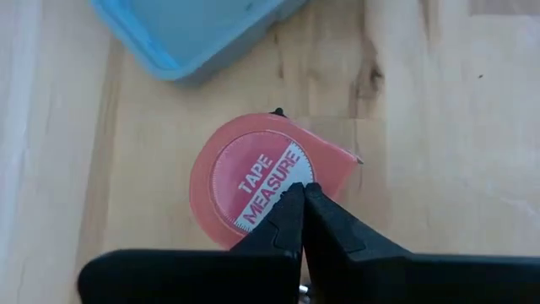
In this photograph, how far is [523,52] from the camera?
0.128 meters

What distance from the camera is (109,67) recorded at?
0.126m

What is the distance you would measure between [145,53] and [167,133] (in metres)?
0.035

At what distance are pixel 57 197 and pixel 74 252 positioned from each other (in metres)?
0.026

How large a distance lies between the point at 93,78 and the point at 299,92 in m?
0.096

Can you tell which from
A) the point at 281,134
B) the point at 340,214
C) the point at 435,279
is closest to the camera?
the point at 435,279

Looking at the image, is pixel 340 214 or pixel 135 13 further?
pixel 135 13

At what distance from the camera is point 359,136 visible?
12.4cm

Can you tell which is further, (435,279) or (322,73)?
(322,73)

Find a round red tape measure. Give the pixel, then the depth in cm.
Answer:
[254,178], 10.6 cm

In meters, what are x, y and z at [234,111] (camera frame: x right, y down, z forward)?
(-0.017, -0.019, 0.125)

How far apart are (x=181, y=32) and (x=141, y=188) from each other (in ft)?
0.242

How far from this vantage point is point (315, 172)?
0.108m

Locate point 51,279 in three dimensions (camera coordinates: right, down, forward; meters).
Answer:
(-0.096, 0.054, 0.118)

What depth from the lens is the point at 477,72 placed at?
0.127 meters

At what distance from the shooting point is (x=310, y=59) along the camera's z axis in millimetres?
127

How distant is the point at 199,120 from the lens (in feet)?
0.408

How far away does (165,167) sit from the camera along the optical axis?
122 mm
